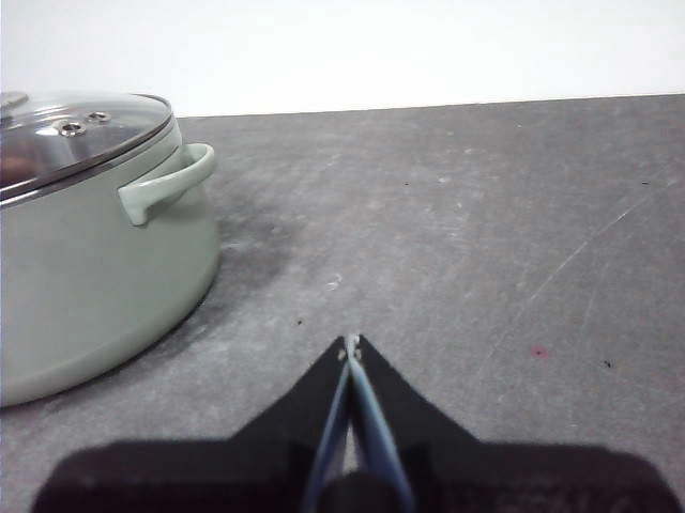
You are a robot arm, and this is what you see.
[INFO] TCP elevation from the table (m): 0.13
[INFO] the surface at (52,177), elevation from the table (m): 0.14
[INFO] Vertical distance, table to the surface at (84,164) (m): 0.14
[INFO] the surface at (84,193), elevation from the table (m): 0.13
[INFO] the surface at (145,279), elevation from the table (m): 0.06
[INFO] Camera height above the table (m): 0.22
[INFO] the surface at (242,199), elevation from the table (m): 0.00
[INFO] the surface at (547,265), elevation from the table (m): 0.00
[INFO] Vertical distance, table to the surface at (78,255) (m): 0.10
